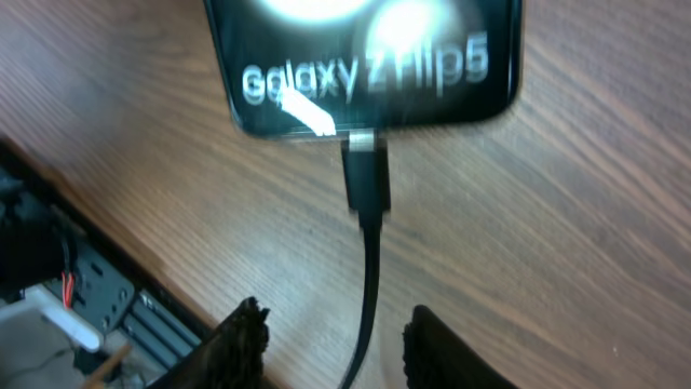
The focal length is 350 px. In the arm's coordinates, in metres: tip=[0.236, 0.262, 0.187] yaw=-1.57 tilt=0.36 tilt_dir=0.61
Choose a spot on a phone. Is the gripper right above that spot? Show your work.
Phone: at (339, 66)
Going straight down, the gripper lands at: (394, 204)
Gap right in the picture: about 0.001 m
Gap up in the picture: about 0.064 m
Picture right, in the arm's axes = (cos(yaw), sin(yaw)) = (cos(-1.57), sin(-1.57)) = (0.001, -1.000)
Picture up, in the arm's axes = (-sin(yaw), cos(yaw)) = (1.000, 0.001)
Move = gap right * picture right + gap up * picture up = 0.001 * (0.001, -1.000) + 0.064 * (1.000, 0.001) = (0.064, -0.001) m
New position = tip + move = (0.236, 0.262) + (0.064, -0.001) = (0.300, 0.261) m
Length of the move = sqrt(0.064^2 + (-0.001)^2) = 0.064 m
Lined up (within 0.02 m)? 0.064 >= 0.02, so no
